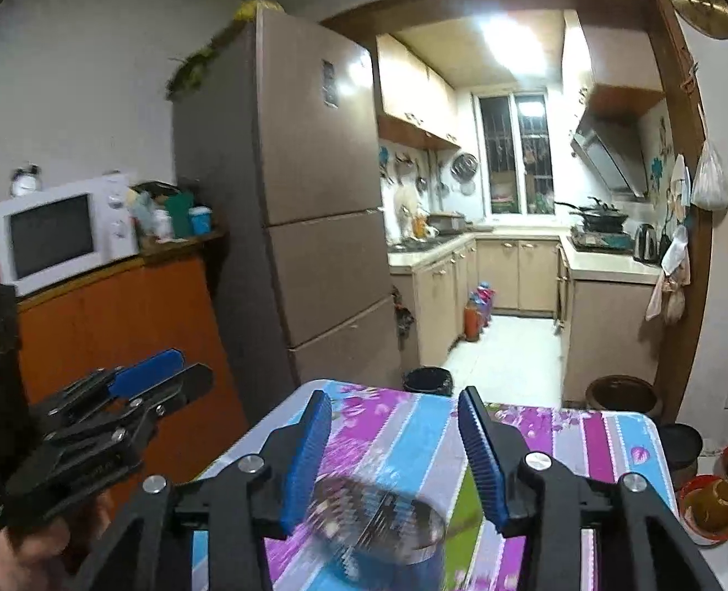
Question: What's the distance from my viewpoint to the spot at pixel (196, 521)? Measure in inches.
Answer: Close to 2.5 in.

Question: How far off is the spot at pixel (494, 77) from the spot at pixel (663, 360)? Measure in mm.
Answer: ~2818 mm

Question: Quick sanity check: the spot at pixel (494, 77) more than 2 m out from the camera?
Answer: Yes

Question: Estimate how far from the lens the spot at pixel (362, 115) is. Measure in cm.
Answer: The spot at pixel (362, 115) sits about 112.8 cm away.

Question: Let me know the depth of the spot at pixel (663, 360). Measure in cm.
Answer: I'd estimate 111.6 cm.

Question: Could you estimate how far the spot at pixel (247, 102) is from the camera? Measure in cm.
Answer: Around 80.8 cm.

